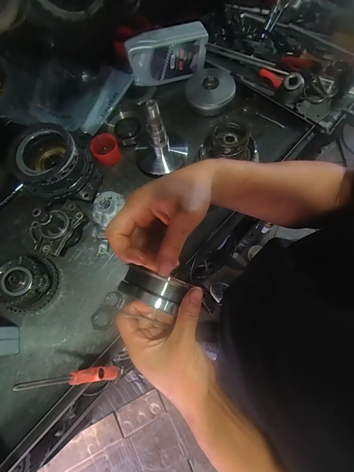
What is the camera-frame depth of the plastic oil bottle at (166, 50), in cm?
66.4
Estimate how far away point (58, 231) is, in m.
0.503
